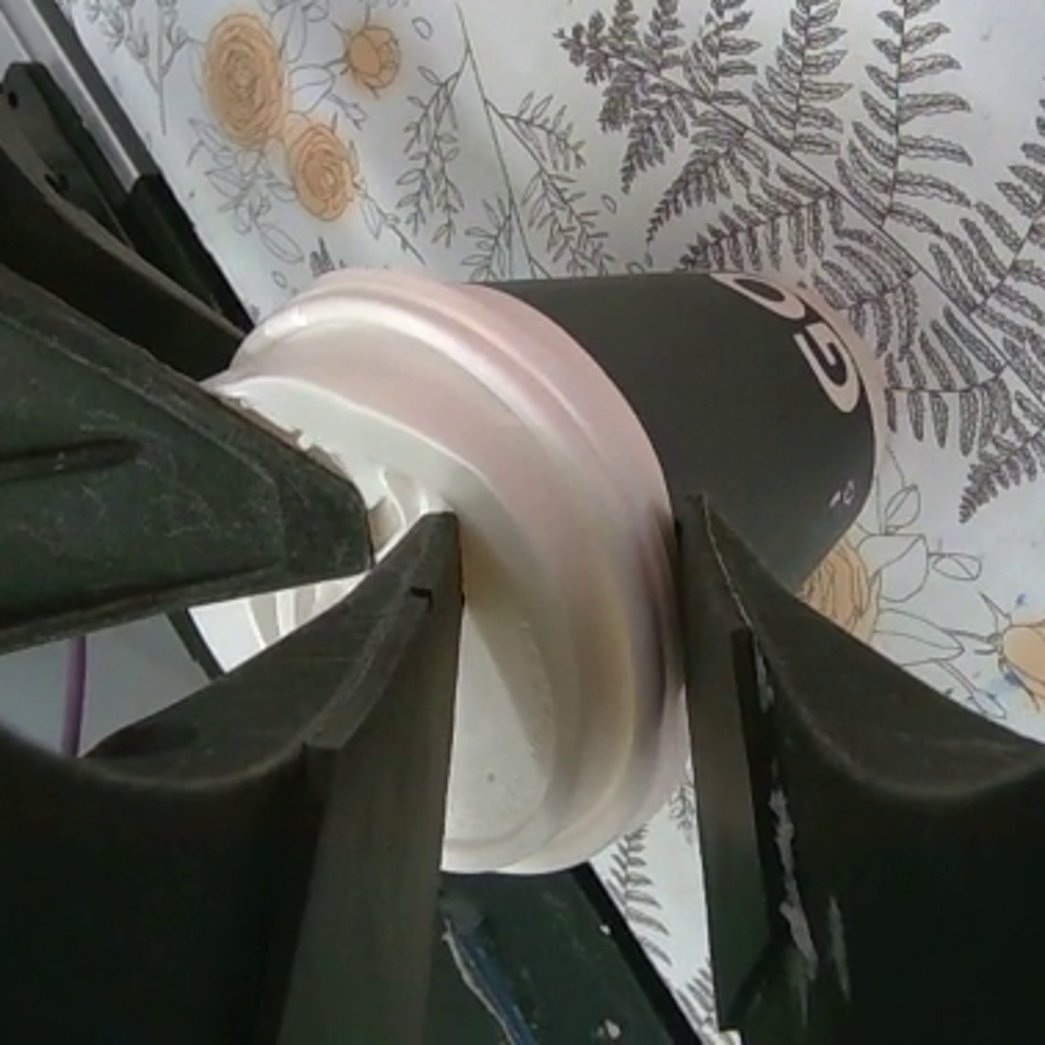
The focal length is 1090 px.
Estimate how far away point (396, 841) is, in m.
0.095
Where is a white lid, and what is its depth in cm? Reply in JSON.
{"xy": [440, 393], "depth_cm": 14.0}
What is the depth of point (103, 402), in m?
0.146
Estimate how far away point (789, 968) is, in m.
0.076
